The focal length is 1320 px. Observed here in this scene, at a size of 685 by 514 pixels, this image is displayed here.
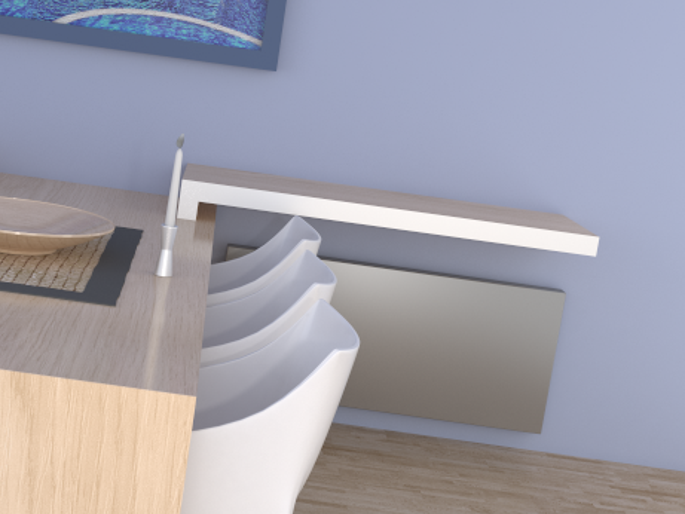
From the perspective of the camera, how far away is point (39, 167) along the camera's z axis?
4.44m

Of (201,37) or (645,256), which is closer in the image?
(201,37)

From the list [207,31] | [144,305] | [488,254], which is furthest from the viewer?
[488,254]

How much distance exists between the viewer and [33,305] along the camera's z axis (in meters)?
2.66

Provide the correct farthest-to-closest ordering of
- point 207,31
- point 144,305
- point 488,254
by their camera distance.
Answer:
1. point 488,254
2. point 207,31
3. point 144,305

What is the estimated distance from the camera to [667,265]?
15.4 feet

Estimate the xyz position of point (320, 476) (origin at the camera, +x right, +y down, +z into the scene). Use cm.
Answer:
(-7, 68, 411)

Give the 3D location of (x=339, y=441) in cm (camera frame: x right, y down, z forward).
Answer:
(-1, 62, 448)

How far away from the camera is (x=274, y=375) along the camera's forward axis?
284 cm

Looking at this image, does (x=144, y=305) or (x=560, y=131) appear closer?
(x=144, y=305)

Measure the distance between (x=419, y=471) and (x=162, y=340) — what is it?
1938 millimetres

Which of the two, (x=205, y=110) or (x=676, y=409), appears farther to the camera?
(x=676, y=409)

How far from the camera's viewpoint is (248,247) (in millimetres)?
4504

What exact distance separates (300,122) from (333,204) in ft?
1.69

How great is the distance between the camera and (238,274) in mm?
3999

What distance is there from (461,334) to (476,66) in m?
0.92

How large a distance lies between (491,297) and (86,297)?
2.07 m

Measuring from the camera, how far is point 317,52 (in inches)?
175

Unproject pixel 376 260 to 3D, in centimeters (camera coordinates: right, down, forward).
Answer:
(12, 1, 460)

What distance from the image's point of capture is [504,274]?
4639 millimetres

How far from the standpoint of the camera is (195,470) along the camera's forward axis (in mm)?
2407

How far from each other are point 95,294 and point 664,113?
245 centimetres

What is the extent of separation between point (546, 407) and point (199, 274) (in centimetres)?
189
